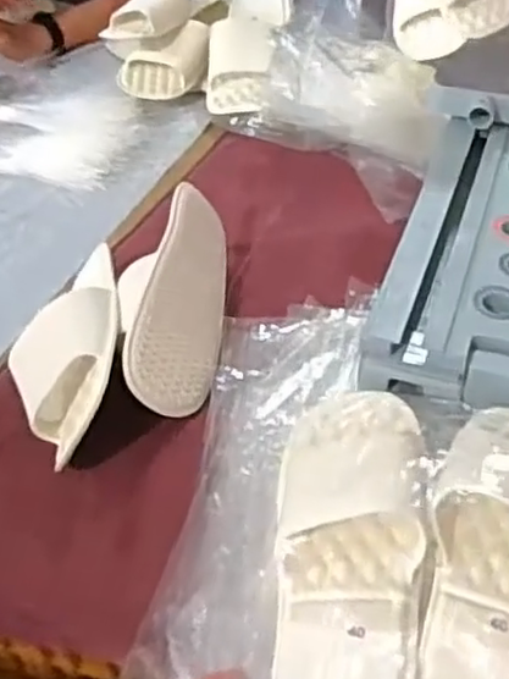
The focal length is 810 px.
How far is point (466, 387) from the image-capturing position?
623mm

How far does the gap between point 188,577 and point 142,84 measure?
2.539 feet

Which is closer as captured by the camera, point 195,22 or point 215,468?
point 215,468

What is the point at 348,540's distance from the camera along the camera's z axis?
56.0cm

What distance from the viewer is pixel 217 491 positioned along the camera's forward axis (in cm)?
60.8

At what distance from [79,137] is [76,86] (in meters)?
0.15

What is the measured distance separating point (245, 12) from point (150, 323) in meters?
0.71

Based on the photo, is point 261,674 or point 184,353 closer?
point 261,674

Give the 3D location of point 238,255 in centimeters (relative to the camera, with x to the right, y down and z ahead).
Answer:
(-1.7, -9.0, 85.4)

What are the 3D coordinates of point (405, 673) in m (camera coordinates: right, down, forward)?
(0.083, 0.180, 0.472)

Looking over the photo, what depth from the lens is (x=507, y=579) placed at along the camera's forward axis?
512mm

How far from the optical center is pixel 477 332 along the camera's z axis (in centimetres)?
63.5

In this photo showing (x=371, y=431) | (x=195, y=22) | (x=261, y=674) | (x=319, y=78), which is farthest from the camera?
(x=195, y=22)

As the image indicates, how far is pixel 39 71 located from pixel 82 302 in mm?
627

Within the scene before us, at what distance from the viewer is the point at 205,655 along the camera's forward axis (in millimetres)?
525

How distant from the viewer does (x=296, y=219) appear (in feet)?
2.93

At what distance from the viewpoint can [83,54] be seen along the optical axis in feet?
4.05

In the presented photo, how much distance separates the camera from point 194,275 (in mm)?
753

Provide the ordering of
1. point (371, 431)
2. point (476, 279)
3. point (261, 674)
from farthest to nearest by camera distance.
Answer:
point (476, 279), point (371, 431), point (261, 674)

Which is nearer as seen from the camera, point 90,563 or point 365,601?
point 365,601

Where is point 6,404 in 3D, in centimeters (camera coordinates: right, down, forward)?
(-22.0, 5.5, 74.3)

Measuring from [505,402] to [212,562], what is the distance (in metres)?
0.24

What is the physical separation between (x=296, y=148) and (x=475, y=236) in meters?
0.36
